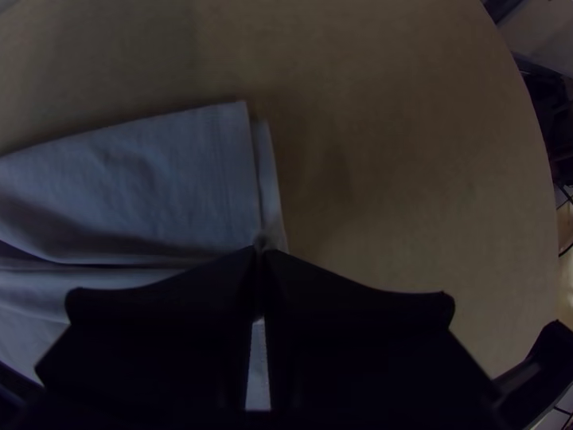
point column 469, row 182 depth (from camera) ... 0.146 metres
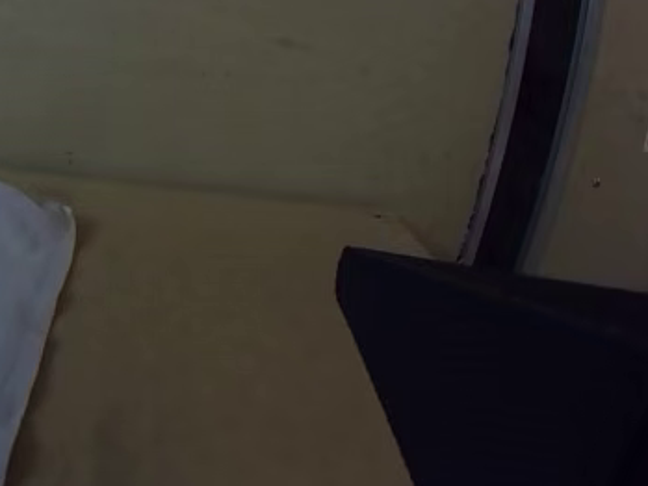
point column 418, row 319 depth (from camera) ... 0.092 metres
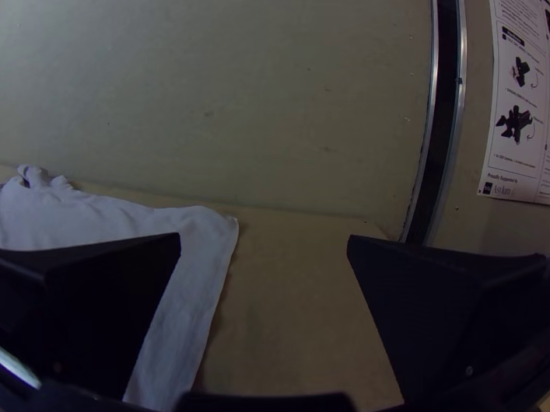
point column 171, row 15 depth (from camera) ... 0.445 metres
